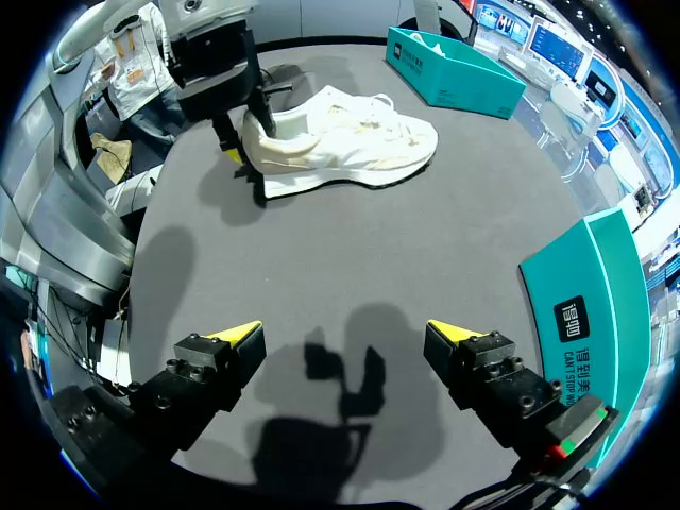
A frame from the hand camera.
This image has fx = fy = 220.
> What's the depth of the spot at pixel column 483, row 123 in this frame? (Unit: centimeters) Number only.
43
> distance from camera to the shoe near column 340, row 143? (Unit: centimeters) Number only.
25
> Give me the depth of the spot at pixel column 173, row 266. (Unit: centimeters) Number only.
26
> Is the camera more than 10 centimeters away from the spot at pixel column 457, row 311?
yes
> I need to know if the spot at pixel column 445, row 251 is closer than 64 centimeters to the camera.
yes
